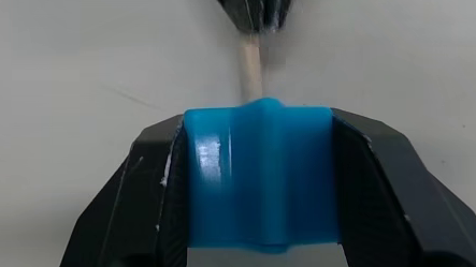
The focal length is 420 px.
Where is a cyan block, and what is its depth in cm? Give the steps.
Position in the image: (262, 177)
Edges: (259, 100), (264, 252)
Apparent size = √((264 - 259)² + (252 - 100)²) = 152 px
Actual size ≈ 2.9 cm
Depth = focal length · actual size / apparent size = 420 · 2.9 / 152 = 8.0 cm
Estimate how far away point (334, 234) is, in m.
0.081
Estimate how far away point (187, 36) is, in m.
0.112
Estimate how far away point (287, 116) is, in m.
0.084
